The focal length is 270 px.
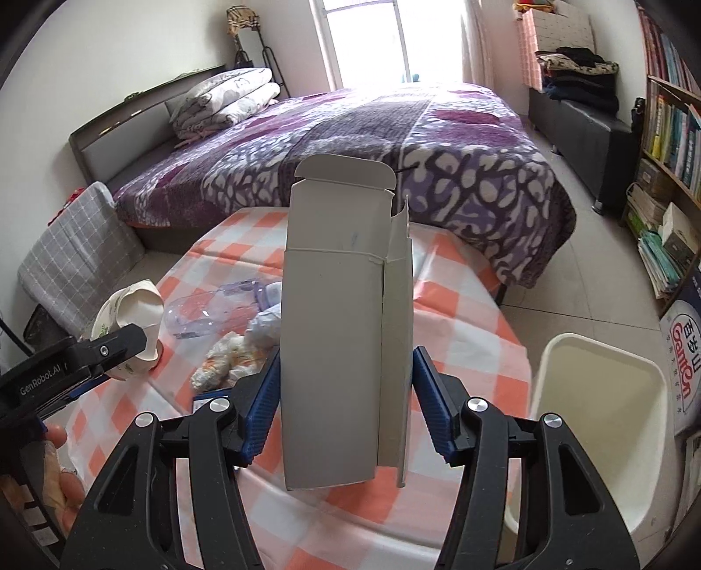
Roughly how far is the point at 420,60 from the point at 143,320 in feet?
8.721

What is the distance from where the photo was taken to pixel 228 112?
1.282 m

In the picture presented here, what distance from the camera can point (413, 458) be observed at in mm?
199

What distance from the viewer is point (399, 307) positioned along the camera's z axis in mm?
124

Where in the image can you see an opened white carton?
(338, 334)

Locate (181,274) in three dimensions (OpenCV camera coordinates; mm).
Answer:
(-322, -23, 443)

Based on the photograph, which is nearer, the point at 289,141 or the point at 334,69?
the point at 289,141

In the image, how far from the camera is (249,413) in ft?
0.240

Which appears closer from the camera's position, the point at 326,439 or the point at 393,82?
the point at 326,439

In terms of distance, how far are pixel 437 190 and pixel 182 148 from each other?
5.603 feet

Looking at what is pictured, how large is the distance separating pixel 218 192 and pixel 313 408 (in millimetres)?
688

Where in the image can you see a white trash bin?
(601,422)

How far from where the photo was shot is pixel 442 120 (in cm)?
53.5

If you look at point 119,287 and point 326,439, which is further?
point 119,287

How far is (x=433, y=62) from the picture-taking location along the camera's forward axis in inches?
65.67

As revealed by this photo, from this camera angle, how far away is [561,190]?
0.358 m

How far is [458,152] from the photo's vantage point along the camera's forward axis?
0.397 m

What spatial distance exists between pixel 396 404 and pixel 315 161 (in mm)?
122

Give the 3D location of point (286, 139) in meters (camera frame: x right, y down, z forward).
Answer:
(-0.163, -0.371, 0.598)
